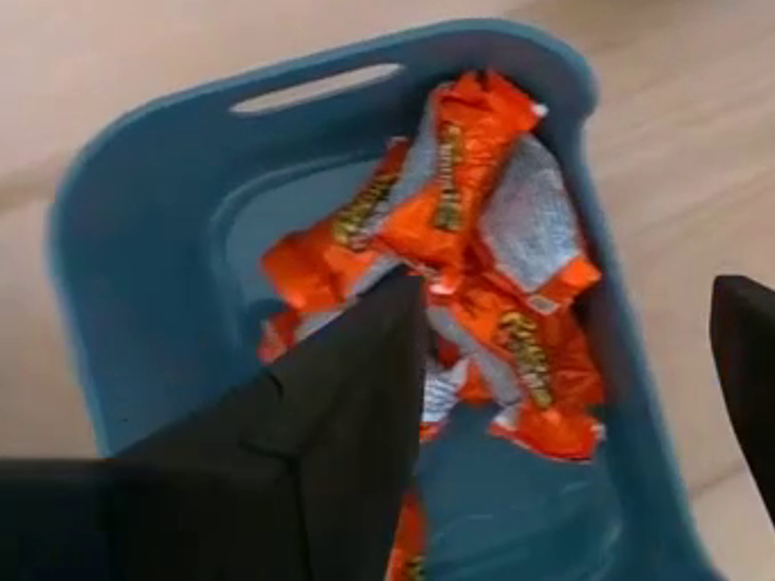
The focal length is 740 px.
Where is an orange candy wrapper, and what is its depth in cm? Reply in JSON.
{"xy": [484, 110], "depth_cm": 22.1}
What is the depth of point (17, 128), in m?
0.255
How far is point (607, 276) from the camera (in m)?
0.222
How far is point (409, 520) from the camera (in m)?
0.245
